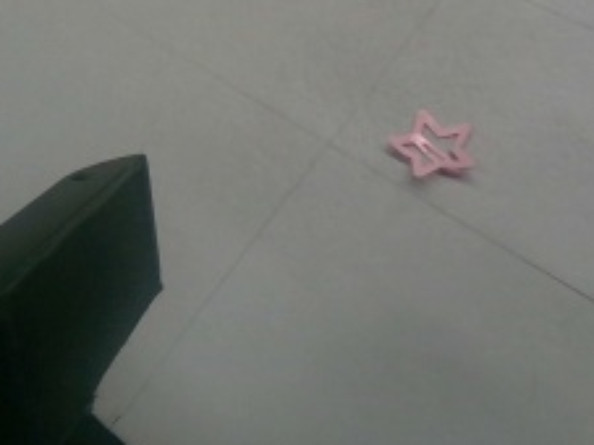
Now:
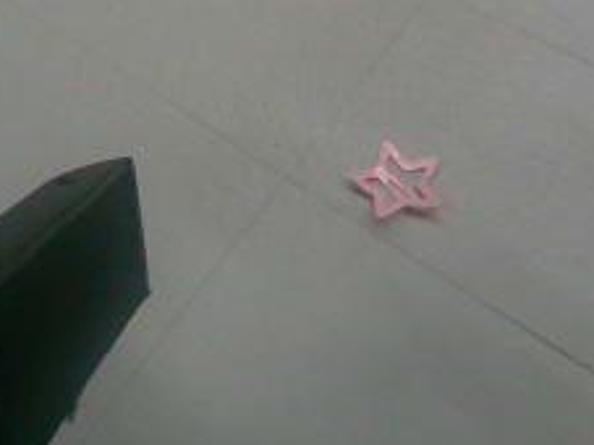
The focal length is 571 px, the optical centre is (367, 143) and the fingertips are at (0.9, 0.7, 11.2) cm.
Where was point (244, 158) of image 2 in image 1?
[288, 126]
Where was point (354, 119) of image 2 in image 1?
[390, 90]
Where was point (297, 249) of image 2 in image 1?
[339, 209]
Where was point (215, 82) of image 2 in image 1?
[259, 58]
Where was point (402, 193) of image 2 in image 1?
[437, 156]
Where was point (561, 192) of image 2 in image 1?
[586, 155]
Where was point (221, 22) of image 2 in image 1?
[263, 3]
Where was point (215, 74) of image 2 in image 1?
[259, 51]
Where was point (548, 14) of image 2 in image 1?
out of view
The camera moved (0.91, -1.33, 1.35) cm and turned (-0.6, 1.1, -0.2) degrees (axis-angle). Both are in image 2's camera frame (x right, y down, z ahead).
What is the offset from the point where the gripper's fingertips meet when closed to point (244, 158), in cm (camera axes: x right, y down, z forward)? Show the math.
In image 1: (288, 126)
Lens distortion: small
Without the rotation = (288, 126) rotated by (0.6, -1.1, 0.2) degrees = (277, 120)
Parallax in y = 120 − 158 = -38 px
Pixels from centre = 120 − 143 = -23 px
Depth = (focal length × move down − pixels from centre × move ahead) / parallax = (571 × (-1.33) − (-23) × 1.35) / (-38) = (-759.43 − (-31.05)) / (-38) = -728.38 / (-38) = 19.2 cm
Right of the camera = (x − centre x) × depth / focal length = (244 − 367) × 19.2 / 571 = -4.1 cm
Down from the camera = (y − centre y) × depth / focal length = (158 − 143) × 19.2 / 571 = 0.5 cm
From the fingertips = (right, down, depth) − fingertips = (-4.1, 0.5, 19.2) − (0.9, 0.7, 11.2) = (-5.0, -0.2, 8.0) cm
Would closing now pinch that exact spot? no
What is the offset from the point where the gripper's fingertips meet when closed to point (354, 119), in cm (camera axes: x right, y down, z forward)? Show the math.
In image 1: (390, 90)
Lens distortion: small
Without the rotation = (390, 90) rotated by (0.6, -1.1, 0.2) degrees = (379, 84)
Parallax in y = 84 − 119 = -35 px
Pixels from centre = 84 − 143 = -59 px
Depth = (focal length × move down − pixels from centre × move ahead) / parallax = (571 × (-1.33) − (-59) × 1.35) / (-35) = (-759.43 − (-79.65)) / (-35) = -679.78 / (-35) = 19.4 cm
Right of the camera = (x − centre x) × depth / focal length = (354 − 367) × 19.4 / 571 = -0.4 cm
Down from the camera = (y − centre y) × depth / focal length = (119 − 143) × 19.4 / 571 = -0.8 cm
From the fingertips = (right, down, depth) − fingertips = (-0.4, -0.8, 19.4) − (0.9, 0.7, 11.2) = (-1.3, -1.5, 8.2) cm
Would closing now pinch that exact spot? no
